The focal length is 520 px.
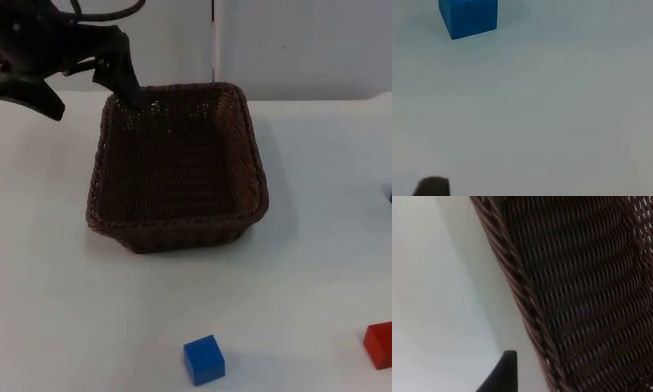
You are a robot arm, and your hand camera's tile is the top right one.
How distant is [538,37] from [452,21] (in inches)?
3.55

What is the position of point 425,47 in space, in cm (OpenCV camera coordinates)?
(-9.6, -5.0, 51.6)

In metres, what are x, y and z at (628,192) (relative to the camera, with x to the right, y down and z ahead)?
(0.083, 0.075, 0.432)

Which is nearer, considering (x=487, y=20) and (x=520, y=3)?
(x=487, y=20)

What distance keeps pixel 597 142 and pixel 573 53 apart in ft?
0.341

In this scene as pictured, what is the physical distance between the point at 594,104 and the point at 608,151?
0.050 metres

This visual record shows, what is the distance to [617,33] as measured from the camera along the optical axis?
21.25 inches

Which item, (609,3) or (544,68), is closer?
(544,68)

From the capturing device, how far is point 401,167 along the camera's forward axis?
433 millimetres

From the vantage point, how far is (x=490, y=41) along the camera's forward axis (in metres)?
0.525

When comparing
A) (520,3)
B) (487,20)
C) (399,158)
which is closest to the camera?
(399,158)

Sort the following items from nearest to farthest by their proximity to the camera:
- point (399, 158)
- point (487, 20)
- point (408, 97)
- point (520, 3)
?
1. point (399, 158)
2. point (408, 97)
3. point (487, 20)
4. point (520, 3)

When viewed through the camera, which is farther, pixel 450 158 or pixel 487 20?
pixel 487 20

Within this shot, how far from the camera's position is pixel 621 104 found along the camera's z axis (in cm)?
48.5

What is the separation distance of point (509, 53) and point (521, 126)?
88 mm

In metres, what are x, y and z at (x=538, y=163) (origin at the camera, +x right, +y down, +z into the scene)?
(0.013, 0.055, 0.443)

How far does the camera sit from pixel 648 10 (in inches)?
22.16

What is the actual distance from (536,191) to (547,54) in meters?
0.149

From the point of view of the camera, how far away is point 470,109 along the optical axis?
1.550 feet

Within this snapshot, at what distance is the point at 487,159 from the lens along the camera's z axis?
0.442 meters

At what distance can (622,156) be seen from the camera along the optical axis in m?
0.452

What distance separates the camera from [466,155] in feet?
1.457

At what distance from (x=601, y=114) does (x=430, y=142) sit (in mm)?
154
